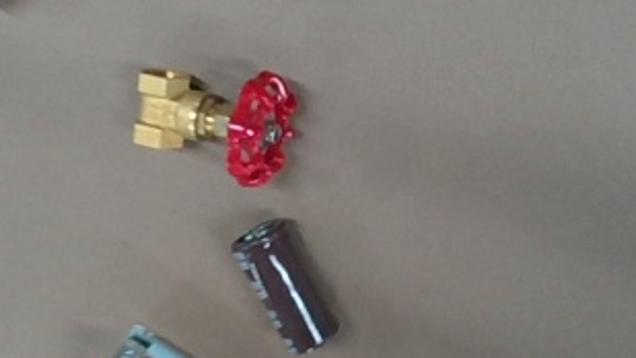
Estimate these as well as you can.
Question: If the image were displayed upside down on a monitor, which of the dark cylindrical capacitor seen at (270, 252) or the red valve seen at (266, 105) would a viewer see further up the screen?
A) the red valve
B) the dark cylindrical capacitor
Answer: B)

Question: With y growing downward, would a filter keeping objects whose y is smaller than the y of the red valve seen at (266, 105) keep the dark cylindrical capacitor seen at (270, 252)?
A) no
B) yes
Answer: A)

